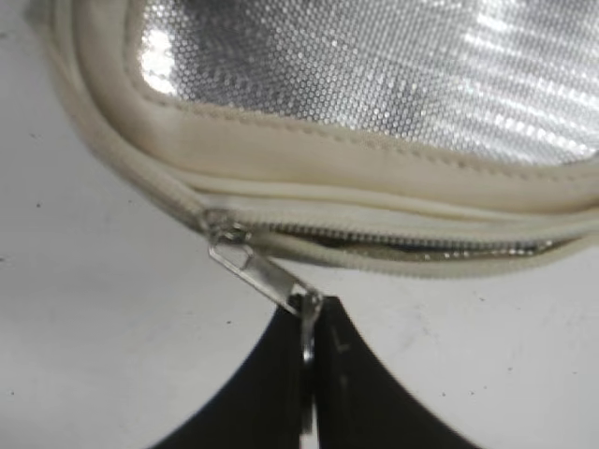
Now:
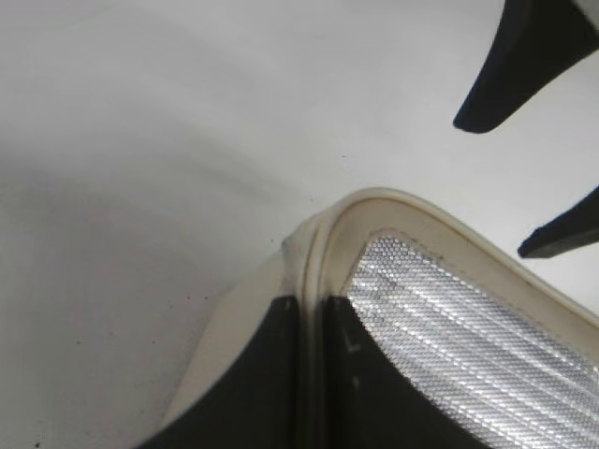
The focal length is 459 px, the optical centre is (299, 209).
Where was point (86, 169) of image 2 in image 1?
out of view
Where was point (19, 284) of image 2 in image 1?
out of view
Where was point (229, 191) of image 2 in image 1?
out of view
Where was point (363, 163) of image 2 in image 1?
out of view
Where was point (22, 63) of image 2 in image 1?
out of view
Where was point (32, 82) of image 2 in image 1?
out of view
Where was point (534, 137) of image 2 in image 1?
out of view
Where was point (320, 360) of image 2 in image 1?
on the gripper
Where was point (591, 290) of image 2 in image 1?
out of view
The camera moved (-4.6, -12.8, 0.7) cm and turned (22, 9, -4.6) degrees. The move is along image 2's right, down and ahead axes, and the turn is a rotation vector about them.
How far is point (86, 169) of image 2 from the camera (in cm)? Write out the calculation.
In image 1: out of view, so can't triangulate
Depth by eye ≈ 26.1 cm
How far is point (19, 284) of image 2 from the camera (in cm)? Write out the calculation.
In image 1: out of view, so can't triangulate
Depth by eye ≈ 23.5 cm
